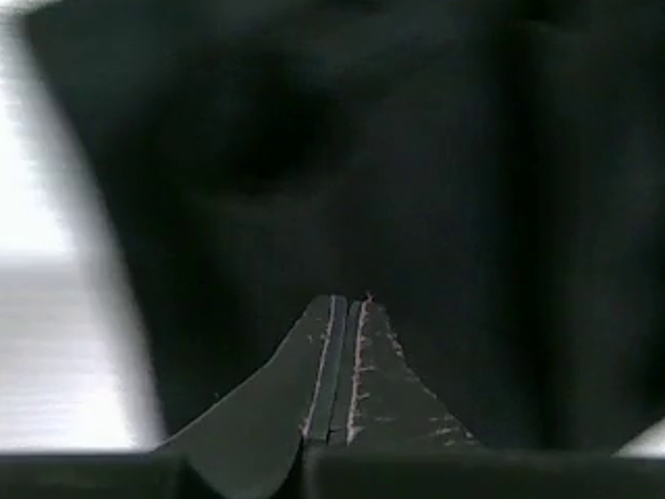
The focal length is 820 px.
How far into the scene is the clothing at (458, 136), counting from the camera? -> Around 9.8 in.
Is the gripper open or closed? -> The gripper looks closed, or very nearly so, with its two fingertips side by side.
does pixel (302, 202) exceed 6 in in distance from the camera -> Yes.
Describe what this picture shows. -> A blurry close-up from a gripper's camera shows dark, fabric-like material filling most of the view, with a bright white surface at the left edge and the gripper's worn dark fingers at the bottom.
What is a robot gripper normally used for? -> It is used for grasping, holding and moving objects.
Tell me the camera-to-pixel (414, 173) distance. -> Around 9.6 in.
